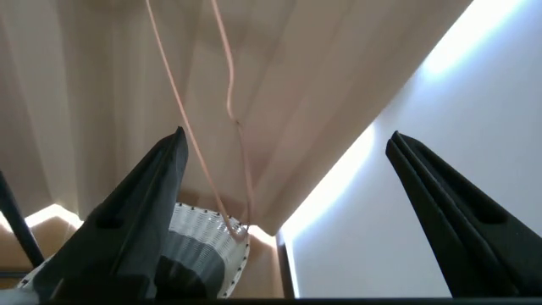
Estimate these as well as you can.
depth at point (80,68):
556 mm
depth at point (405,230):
633 mm
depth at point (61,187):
848 mm
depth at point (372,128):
748 mm
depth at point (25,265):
800 mm
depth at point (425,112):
611 mm
